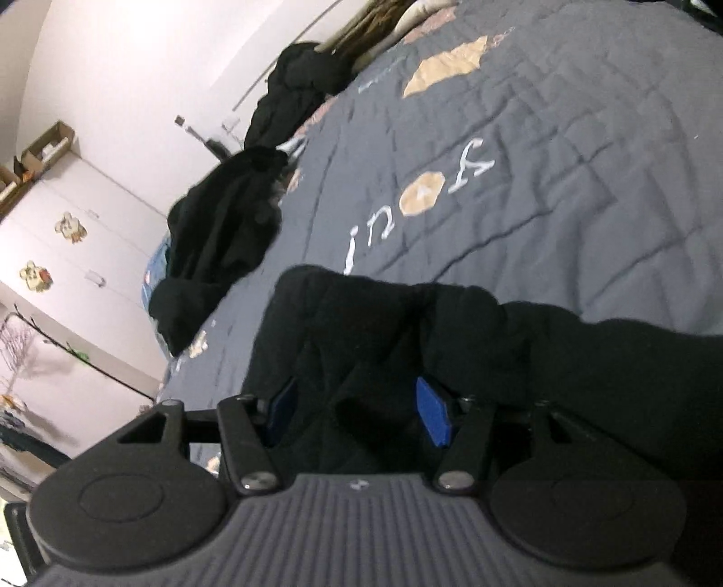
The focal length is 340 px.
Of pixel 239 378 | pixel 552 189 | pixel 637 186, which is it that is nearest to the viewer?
pixel 637 186

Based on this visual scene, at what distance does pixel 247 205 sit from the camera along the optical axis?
2.364 ft

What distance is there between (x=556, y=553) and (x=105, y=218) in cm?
269.2

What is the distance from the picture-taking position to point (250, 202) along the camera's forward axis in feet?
2.372

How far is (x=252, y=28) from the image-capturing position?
120.2 cm

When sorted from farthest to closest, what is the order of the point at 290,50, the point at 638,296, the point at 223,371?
the point at 290,50, the point at 223,371, the point at 638,296

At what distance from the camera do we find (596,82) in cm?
21.6

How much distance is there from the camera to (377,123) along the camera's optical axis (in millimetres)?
584

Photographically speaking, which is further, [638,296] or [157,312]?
[157,312]

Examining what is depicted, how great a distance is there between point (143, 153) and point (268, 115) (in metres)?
1.290

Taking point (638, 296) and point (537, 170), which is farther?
point (537, 170)

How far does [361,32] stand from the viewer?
0.966 m

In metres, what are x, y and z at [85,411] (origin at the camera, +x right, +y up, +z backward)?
(-1.953, -0.761, -1.701)

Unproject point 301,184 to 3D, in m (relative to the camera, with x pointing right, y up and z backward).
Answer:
(-0.130, 0.267, -0.709)

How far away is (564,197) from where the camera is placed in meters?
0.202

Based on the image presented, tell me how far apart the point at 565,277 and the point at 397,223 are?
20.0cm

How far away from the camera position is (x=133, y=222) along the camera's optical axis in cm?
204.0

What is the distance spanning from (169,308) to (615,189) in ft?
2.703

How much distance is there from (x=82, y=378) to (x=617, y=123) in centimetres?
280.8

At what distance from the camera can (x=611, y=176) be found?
176 millimetres

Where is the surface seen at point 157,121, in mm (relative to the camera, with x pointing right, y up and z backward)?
(-1306, 1177, -1636)

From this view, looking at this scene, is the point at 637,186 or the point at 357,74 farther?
the point at 357,74

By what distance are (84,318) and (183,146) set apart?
127.2cm
